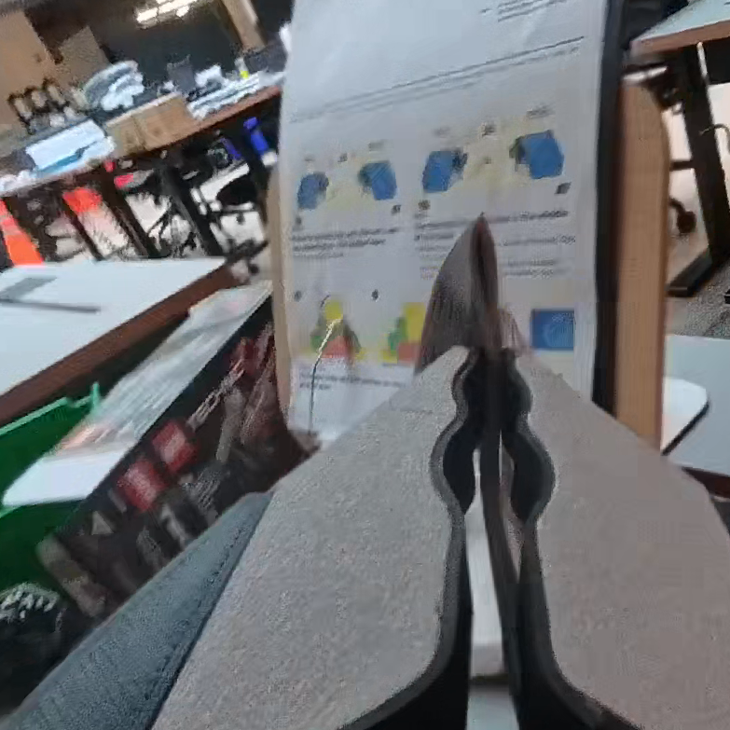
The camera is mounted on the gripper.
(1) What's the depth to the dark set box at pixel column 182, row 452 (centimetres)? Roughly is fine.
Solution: Close to 58 centimetres.
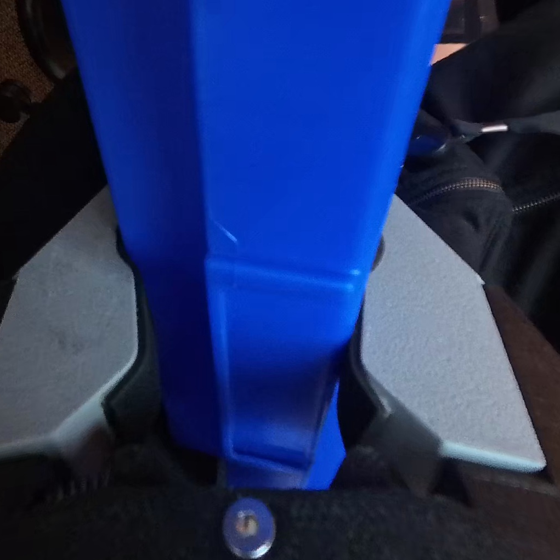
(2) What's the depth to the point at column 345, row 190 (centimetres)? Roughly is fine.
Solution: Close to 6 centimetres.
